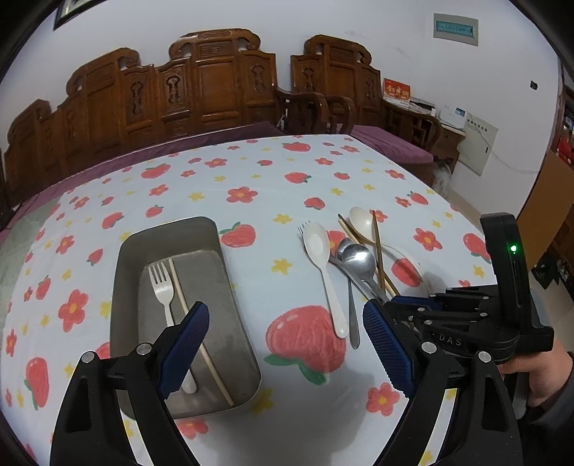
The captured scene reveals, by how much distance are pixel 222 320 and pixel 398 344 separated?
18.0 cm

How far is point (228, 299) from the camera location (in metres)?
0.230

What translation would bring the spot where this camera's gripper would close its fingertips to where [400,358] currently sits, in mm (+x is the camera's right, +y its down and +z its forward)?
(45, 10, -62)

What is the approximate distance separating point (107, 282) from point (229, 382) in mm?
217

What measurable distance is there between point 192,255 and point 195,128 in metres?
1.067

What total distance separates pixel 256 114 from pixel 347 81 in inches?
26.88

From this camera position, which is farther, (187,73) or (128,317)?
(187,73)

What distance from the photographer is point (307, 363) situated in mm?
184

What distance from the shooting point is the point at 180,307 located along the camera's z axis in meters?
0.216

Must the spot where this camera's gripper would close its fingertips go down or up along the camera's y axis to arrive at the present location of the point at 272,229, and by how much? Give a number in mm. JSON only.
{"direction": "up", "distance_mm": 55}

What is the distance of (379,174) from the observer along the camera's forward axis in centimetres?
48.5

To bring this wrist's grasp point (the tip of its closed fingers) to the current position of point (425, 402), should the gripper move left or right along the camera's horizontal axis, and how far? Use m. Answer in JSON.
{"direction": "right", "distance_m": 0.041}

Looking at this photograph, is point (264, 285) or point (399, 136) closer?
point (264, 285)

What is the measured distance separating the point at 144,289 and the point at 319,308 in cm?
21.0

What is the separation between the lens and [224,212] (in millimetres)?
343

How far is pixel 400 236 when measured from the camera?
321 mm

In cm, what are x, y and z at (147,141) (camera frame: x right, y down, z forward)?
(-77.1, -56.7, 94.7)

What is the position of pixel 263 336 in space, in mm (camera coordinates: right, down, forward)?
(-22, 91, 203)

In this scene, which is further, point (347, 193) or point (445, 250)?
point (347, 193)

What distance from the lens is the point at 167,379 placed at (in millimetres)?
60

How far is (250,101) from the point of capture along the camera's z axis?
1057 mm

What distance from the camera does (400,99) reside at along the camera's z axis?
129.0cm

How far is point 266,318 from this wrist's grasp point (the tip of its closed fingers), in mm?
99

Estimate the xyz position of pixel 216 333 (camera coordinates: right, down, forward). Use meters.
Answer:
(-0.070, 0.089, 0.200)

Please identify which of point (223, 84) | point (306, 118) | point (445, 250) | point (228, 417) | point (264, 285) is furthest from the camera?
point (223, 84)

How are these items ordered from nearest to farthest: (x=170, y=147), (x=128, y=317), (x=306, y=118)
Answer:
(x=128, y=317)
(x=306, y=118)
(x=170, y=147)

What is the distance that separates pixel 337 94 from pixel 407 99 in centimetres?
66.3
